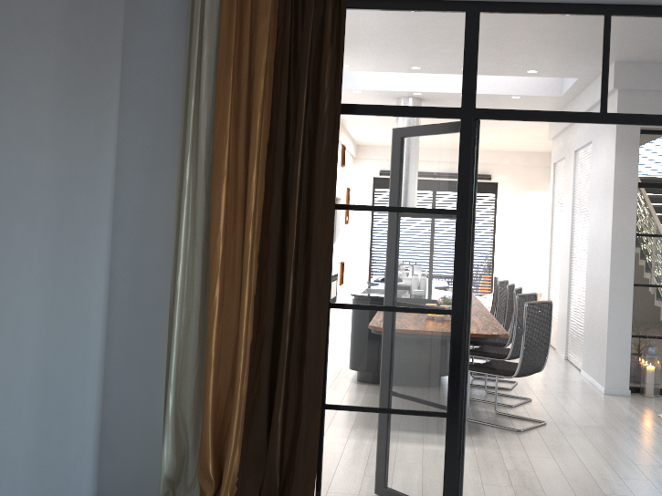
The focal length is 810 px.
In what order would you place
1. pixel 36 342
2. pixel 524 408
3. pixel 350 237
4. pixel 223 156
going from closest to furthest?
1. pixel 36 342
2. pixel 223 156
3. pixel 350 237
4. pixel 524 408

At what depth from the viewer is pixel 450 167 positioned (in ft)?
13.5

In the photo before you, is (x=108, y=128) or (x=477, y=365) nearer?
(x=108, y=128)

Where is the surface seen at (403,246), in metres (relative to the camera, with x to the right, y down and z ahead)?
(0.37, -0.01, 4.16)

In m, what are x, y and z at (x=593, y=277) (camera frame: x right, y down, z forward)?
(2.89, 0.33, 8.84)

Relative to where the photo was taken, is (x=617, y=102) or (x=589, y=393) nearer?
(x=617, y=102)

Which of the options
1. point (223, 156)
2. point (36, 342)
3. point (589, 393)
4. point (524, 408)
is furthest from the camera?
point (589, 393)

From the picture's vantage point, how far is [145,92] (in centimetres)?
409

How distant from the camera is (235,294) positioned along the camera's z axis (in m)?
3.95

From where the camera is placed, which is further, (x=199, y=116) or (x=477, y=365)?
(x=477, y=365)

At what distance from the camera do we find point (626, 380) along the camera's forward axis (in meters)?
8.07

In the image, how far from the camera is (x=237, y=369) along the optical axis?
3880 mm

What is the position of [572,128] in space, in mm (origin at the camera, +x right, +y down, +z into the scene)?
(3197, -1592, 10603)

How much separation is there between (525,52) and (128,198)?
7.05 ft

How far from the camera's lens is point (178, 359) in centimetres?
399

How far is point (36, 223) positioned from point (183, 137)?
3.11 feet

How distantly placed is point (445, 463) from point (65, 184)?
7.52ft

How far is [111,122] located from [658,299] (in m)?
6.21

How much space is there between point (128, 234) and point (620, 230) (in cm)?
558

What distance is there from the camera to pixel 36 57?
10.6 ft

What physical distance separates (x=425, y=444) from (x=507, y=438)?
7.12ft

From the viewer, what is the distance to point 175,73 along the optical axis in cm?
407

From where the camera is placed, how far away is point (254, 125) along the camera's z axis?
12.8 feet
